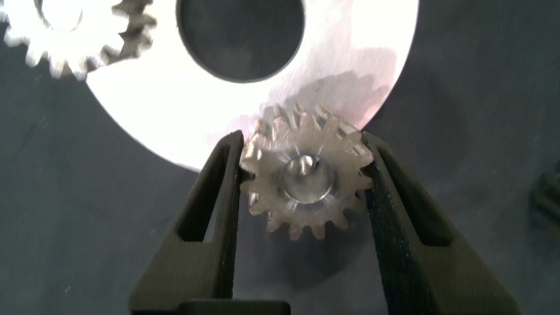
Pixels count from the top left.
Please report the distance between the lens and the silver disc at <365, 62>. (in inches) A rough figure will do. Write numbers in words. Five inches
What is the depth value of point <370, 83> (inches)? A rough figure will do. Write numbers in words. Six inches
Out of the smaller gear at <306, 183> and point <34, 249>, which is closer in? The smaller gear at <306, 183>
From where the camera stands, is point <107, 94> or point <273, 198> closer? Point <273, 198>
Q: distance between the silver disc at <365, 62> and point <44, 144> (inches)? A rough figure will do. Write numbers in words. Six inches
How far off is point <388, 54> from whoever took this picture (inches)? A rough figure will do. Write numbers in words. Five inches
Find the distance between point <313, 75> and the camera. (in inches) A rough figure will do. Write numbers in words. Six inches
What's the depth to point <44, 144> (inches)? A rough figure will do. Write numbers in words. Six inches
